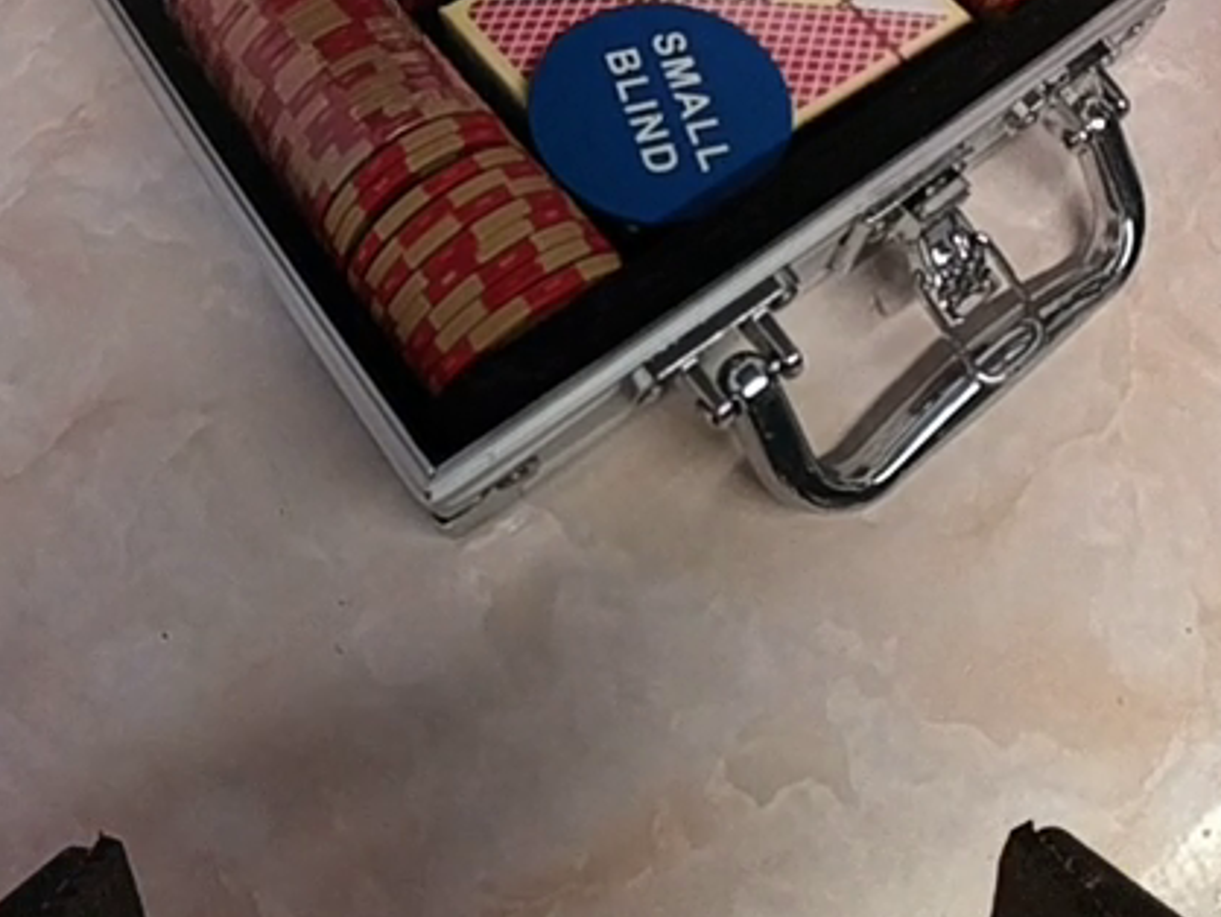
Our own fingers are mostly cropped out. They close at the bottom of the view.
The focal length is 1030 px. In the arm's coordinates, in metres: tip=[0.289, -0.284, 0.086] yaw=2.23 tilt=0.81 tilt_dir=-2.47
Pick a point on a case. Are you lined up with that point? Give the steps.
Case: at (874, 179)
Going straight down, the gripper lands at: (568, 850)
Offset right in the image ≈ 0.057 m
Offset up in the image ≈ 0.109 m
Image right, in the arm's axes = (cos(yaw), sin(yaw)) = (cos(2.23), sin(2.23)) = (-0.612, 0.790)
Image up, in the arm's axes = (-sin(yaw), cos(yaw)) = (-0.790, -0.612)
Move = offset right * image right + offset up * image up = 0.057 * (-0.612, 0.790) + 0.109 * (-0.790, -0.612) = (-0.121, -0.022) m
New position = tip + move = (0.289, -0.284) + (-0.121, -0.022) = (0.168, -0.306) m
Distance to move = sqrt((-0.121)^2 + (-0.022)^2) = 0.123 m
Lined up (within 0.02 m)? 0.123 >= 0.02, so no
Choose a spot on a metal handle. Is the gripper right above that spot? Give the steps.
Metal handle: at (1003, 322)
Going straight down, the gripper lands at: (568, 850)
Offset right in the image ≈ 0.084 m
Offset up in the image ≈ 0.088 m
Image right, in the arm's axes = (cos(yaw), sin(yaw)) = (cos(2.23), sin(2.23)) = (-0.612, 0.790)
Image up, in the arm's axes = (-sin(yaw), cos(yaw)) = (-0.790, -0.612)
Move = offset right * image right + offset up * image up = 0.084 * (-0.612, 0.790) + 0.088 * (-0.790, -0.612) = (-0.121, 0.013) m
New position = tip + move = (0.289, -0.284) + (-0.121, 0.013) = (0.168, -0.271) m
Distance to move = sqrt((-0.121)^2 + 0.013^2) = 0.122 m
Lined up (within 0.02 m)? 0.122 >= 0.02, so no
